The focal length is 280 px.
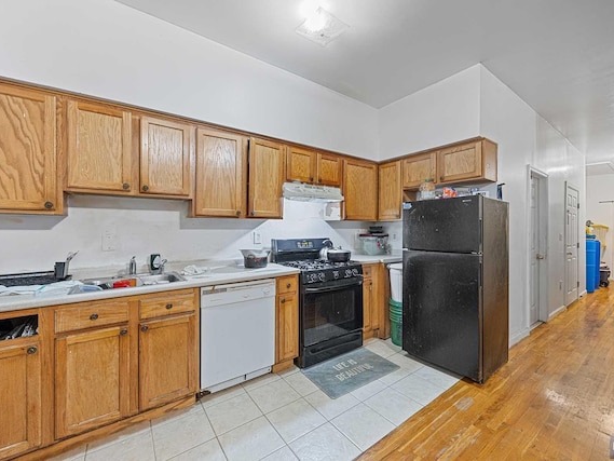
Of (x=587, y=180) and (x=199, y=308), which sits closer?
(x=199, y=308)

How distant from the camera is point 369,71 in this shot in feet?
9.44

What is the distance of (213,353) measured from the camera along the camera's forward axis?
2.23 meters

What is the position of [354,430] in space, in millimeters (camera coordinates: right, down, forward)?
(324, 1341, 1864)

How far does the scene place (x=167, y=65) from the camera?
91.4 inches

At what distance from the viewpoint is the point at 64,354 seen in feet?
5.66

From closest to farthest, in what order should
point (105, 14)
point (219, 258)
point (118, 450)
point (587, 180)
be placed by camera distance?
point (118, 450) → point (105, 14) → point (219, 258) → point (587, 180)

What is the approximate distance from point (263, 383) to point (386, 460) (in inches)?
46.4

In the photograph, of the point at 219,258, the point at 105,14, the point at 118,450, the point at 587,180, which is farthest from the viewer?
the point at 587,180

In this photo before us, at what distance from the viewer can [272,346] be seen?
2.53 metres

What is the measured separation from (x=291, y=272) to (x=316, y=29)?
2.00 m

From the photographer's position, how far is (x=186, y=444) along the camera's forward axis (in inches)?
70.5

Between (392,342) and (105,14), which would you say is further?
(392,342)

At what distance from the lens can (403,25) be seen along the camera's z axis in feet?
7.14

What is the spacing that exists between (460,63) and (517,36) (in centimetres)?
48

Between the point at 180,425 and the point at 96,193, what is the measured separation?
1732 mm

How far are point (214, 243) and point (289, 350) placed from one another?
127 cm

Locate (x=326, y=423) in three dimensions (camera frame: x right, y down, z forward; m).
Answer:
(0.14, 1.34, 1.93)

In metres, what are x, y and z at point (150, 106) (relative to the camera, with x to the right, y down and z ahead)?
(-1.21, -0.96, 2.25)

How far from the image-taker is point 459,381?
241cm

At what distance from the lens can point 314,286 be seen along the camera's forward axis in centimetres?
269

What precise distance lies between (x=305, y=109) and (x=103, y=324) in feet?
8.64

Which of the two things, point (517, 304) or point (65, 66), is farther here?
point (517, 304)
